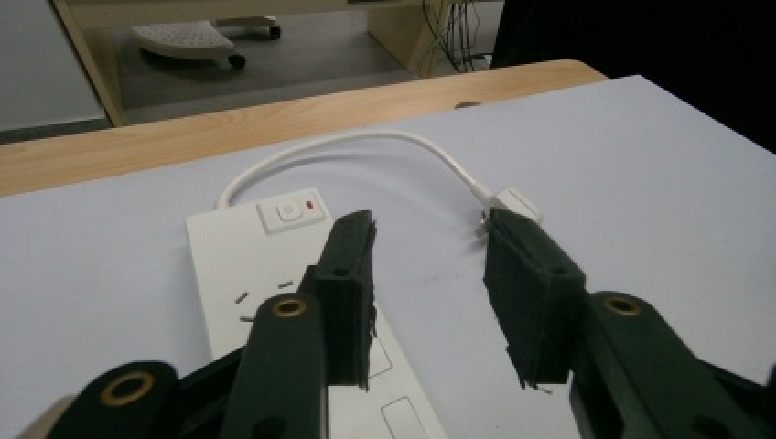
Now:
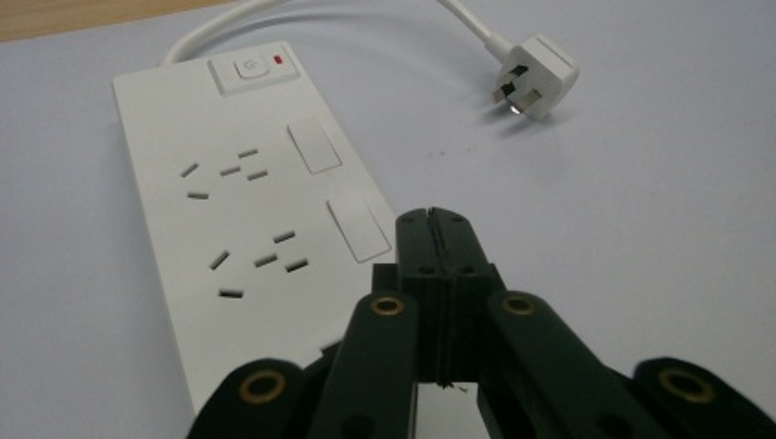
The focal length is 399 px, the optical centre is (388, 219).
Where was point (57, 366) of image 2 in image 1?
out of view
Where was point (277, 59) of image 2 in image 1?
[309, 204]
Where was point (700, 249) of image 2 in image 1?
hidden
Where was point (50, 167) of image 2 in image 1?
[129, 285]
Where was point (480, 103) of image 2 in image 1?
[466, 235]
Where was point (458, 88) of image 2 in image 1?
[449, 222]
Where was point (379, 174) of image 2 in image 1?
[384, 297]
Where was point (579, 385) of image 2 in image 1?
on the gripper
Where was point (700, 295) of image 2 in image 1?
hidden
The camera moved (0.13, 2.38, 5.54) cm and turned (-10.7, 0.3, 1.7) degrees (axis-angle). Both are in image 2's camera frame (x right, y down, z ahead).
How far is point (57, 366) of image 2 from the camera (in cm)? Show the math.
Match in image 1: out of view, so can't triangulate
Depth ≈ 13.7 cm
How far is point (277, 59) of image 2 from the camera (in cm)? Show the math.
Match in image 1: (309, 204)
Lens distortion: small
With the camera's turn undone = (309, 204) rotated by (10.7, -0.3, -1.7) degrees = (303, 130)
Shift in y = 130 − 59 = 71 px
Pixels from centre = 130 − 219 = -89 px
Depth = (focal length × move down − pixels from centre × move ahead) / shift = (399 × 2.38 − (-89) × 5.54) / 71 = (949.62 − (-493.06)) / 71 = 1442.68 / 71 = 20.3 cm
